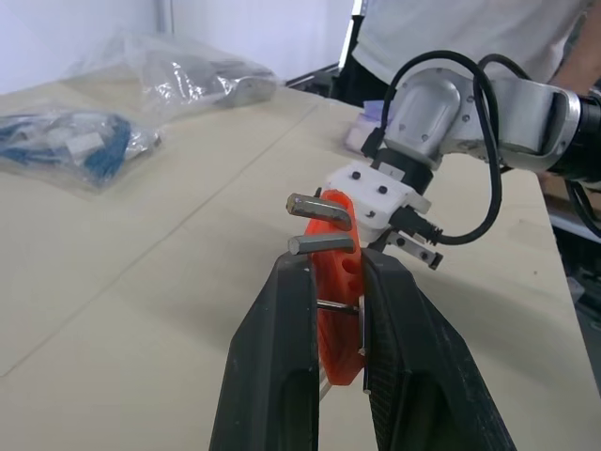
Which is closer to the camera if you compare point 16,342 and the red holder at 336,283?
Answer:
red holder at 336,283
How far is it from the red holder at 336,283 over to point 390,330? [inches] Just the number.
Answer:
1.0
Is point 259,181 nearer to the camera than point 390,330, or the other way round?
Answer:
point 390,330
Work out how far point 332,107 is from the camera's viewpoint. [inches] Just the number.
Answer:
29.2
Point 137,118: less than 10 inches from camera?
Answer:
no
